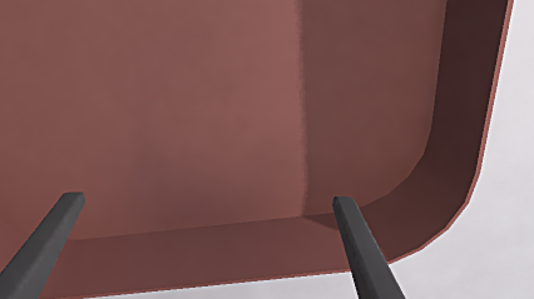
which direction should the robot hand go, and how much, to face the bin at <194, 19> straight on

left by 1.4 cm, then up by 3.9 cm

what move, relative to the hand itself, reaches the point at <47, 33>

left by 9.8 cm, then up by 3.1 cm, then forward by 11.2 cm

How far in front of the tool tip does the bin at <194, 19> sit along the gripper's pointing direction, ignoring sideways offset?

11.5 cm

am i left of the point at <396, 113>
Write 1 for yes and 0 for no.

1

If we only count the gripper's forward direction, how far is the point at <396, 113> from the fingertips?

12.0 cm

